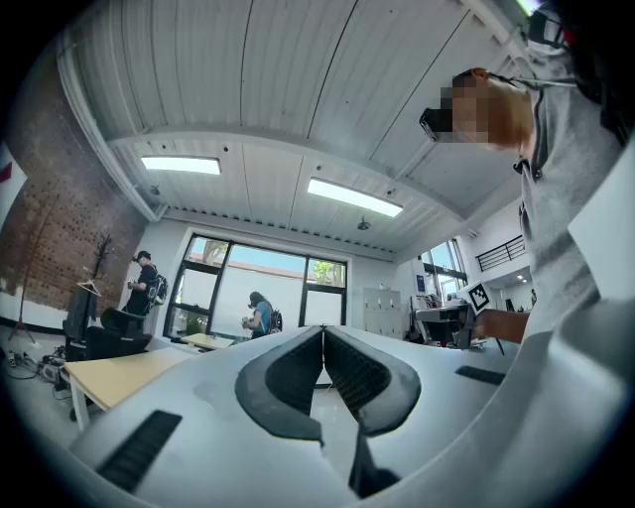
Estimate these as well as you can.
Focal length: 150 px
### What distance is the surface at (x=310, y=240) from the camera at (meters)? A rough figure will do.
3.0 m

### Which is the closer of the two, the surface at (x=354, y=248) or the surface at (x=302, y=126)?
The surface at (x=302, y=126)

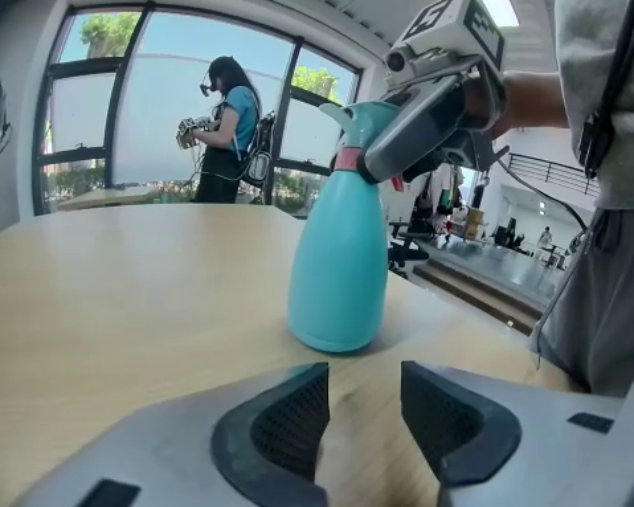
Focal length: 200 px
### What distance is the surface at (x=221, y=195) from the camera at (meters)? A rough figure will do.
1.2 m

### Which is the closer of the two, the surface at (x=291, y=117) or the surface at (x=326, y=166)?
The surface at (x=291, y=117)

